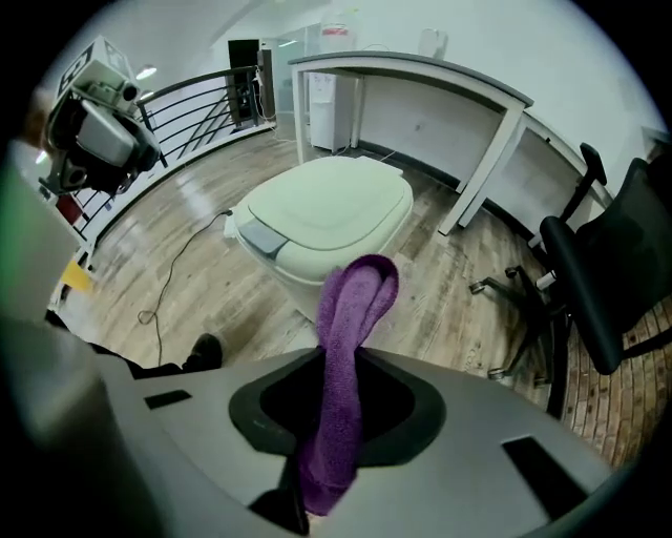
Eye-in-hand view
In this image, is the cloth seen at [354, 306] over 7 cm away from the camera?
yes
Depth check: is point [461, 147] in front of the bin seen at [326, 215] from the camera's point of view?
no
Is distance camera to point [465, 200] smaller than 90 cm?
yes
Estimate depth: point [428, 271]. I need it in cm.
64 cm
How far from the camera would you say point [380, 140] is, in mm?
1227 mm
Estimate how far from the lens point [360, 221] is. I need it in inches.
7 in
